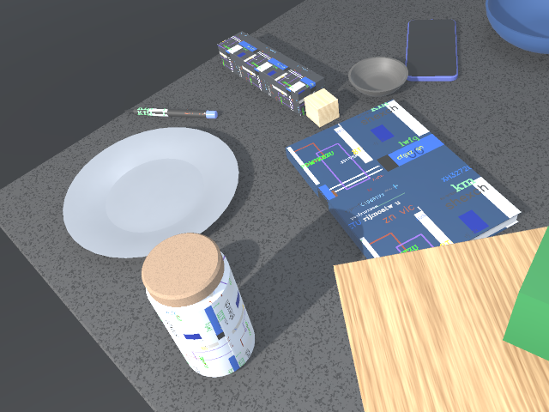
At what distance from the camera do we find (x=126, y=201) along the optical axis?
2.188 feet

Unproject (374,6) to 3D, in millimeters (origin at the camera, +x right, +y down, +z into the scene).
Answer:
(165, -329, 889)

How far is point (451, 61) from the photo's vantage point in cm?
74.7

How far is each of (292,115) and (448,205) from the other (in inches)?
10.23

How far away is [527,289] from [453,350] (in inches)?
2.02

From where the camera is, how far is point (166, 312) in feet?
1.366

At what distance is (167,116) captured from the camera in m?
0.769

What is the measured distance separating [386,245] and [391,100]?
0.770 feet

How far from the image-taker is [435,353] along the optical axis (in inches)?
10.11

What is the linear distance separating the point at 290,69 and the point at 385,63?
0.443 ft

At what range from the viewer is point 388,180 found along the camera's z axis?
1.987ft

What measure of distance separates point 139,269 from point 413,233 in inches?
11.65

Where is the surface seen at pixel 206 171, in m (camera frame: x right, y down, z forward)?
(-0.084, -0.043, 0.677)

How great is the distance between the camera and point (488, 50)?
765mm

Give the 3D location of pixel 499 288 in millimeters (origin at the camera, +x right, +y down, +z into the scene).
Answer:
(116, 43, 274)

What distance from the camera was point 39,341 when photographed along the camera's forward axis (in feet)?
5.493

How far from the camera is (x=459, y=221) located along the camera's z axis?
21.75 inches

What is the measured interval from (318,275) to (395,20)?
1.615ft
